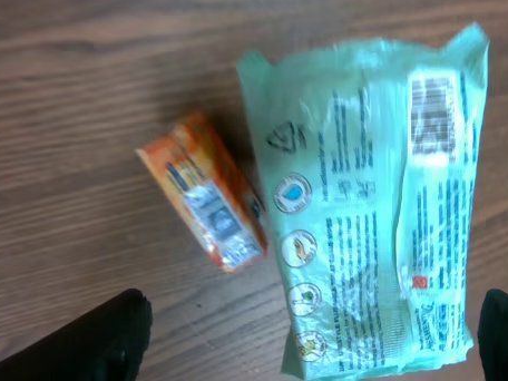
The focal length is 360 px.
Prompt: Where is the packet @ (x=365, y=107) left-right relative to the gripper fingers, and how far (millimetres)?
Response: right: 18 millimeters

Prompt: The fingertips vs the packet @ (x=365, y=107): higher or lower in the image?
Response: lower

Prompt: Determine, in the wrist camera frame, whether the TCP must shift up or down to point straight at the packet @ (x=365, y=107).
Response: up

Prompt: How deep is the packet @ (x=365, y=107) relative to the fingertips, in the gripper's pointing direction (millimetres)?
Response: 38 millimeters

